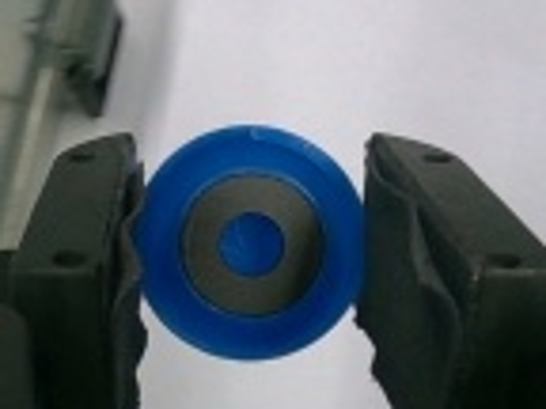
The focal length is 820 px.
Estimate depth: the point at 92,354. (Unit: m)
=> 0.076 m.
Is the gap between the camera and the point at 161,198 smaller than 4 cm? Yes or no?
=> No.
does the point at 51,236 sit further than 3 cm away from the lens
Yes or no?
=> Yes.
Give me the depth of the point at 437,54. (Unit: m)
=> 0.216 m.
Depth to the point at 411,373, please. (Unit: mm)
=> 89 mm.
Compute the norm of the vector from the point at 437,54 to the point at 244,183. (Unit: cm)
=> 13.6 cm.
